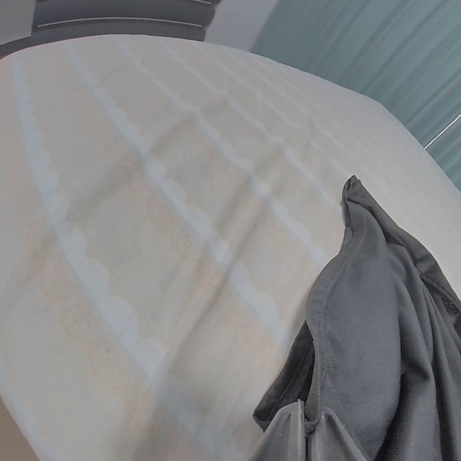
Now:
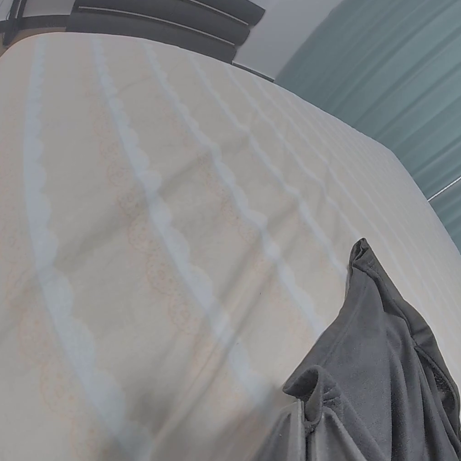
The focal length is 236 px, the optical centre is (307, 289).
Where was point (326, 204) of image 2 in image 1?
[312, 149]
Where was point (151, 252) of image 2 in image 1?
[151, 199]
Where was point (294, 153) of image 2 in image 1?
[274, 108]
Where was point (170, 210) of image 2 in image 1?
[163, 165]
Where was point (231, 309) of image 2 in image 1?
[229, 238]
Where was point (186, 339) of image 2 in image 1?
[190, 264]
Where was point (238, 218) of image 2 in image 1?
[227, 165]
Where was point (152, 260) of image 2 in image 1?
[153, 204]
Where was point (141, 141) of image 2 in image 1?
[128, 115]
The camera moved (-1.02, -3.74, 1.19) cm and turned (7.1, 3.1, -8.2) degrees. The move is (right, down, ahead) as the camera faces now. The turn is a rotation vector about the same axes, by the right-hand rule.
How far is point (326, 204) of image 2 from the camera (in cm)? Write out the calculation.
In image 1: (312, 149)
Lens distortion: too large to triangulate
Estimated depth ≈ 29.9 cm
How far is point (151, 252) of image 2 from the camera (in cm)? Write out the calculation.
In image 1: (151, 199)
Lens distortion: too large to triangulate
Estimated depth ≈ 12.7 cm
